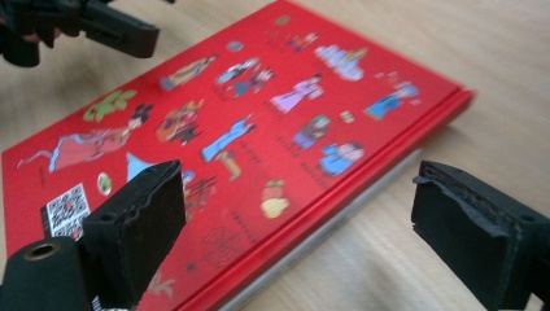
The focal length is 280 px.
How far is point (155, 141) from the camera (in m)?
0.176
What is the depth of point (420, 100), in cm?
15.7
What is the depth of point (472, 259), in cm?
6.6
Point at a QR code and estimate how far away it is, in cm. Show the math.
Pixel: (66, 209)
Edges: (43, 219), (89, 208)
Span in the image = sqrt((89 - 43)^2 + (219 - 208)^2) = 47 px
Actual span ≈ 2.7 cm
Depth = focal length * actual span / span in the image = 280 * 2.7 / 47 = 16.1 cm
